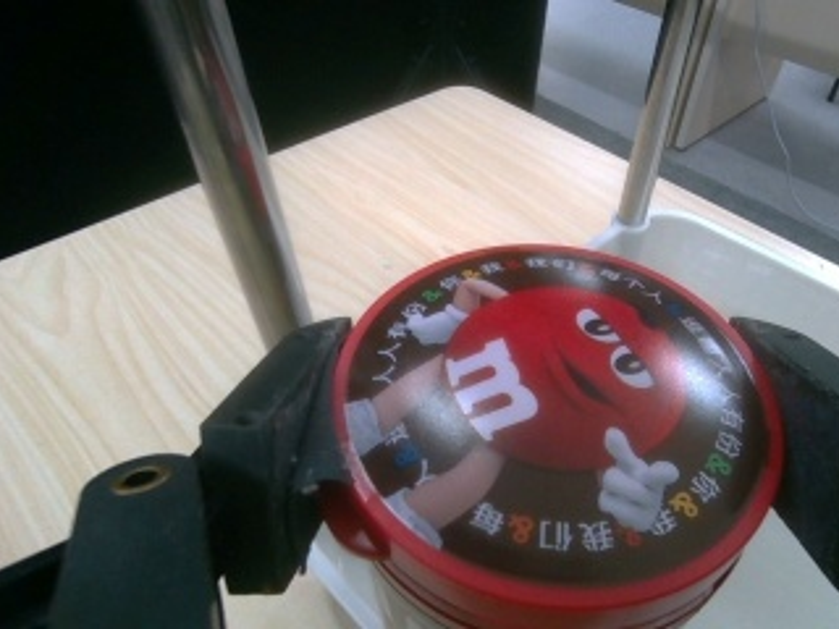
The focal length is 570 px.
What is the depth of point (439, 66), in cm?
125.6
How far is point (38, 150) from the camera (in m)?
0.68
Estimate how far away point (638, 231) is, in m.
0.25
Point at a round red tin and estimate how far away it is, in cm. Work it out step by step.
Pixel: (549, 425)
Edge pixels: (339, 436), (780, 436)
Size in the image = 780 - 339 = 441 px
True size ≈ 6.1 cm
Distance from the camera = focal length · true size / size in the image = 570 · 6.1 / 441 = 7.9 cm
